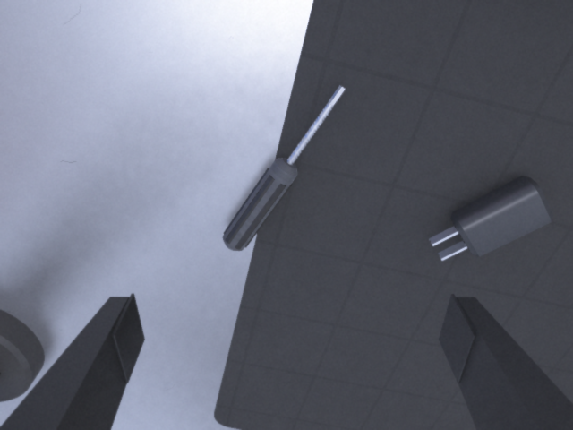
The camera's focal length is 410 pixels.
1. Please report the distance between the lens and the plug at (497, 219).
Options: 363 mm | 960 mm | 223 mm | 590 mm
223 mm
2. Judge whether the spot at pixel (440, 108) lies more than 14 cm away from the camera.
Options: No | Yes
Yes
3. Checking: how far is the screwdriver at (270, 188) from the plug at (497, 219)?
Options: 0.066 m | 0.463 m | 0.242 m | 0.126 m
0.126 m
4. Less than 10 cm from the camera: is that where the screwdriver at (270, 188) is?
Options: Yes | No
No
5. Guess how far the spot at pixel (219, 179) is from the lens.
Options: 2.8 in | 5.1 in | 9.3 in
9.3 in
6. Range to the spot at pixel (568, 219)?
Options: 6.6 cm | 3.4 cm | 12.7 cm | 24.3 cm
24.3 cm
